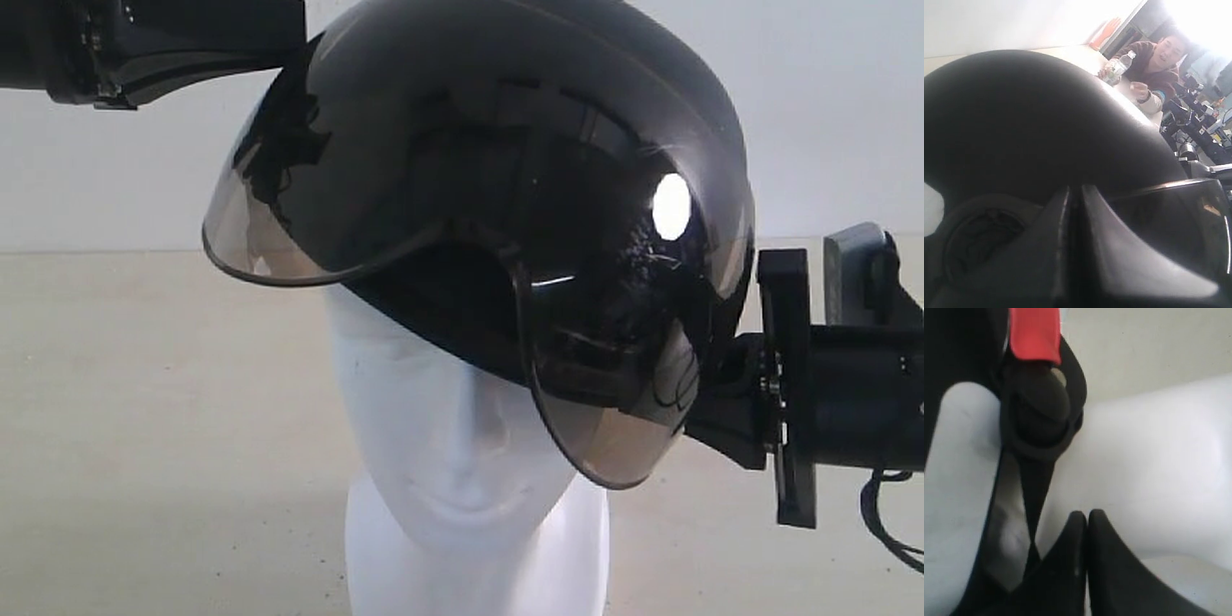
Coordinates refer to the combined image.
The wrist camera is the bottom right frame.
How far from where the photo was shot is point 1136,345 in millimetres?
463

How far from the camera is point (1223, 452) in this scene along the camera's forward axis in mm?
190

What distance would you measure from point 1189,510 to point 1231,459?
0.04 m

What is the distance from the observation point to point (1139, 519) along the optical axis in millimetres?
202

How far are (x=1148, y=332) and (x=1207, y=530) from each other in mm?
322

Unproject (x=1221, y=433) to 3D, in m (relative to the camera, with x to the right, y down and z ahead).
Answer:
(0.088, -0.017, 0.192)

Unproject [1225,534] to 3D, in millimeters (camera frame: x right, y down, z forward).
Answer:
(91, 45, 197)

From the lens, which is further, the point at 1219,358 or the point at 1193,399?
the point at 1219,358

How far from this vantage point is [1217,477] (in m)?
0.19

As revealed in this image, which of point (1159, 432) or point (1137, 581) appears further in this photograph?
point (1159, 432)

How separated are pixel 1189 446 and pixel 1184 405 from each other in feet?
0.09

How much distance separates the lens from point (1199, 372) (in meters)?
0.33

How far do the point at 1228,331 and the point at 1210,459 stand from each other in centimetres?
16.4

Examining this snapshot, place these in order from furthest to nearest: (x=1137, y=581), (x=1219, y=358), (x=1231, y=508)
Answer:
(x=1219, y=358) → (x=1231, y=508) → (x=1137, y=581)

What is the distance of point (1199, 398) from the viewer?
0.664 ft

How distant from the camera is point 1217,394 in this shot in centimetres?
20.0

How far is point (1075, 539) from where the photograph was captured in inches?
3.69
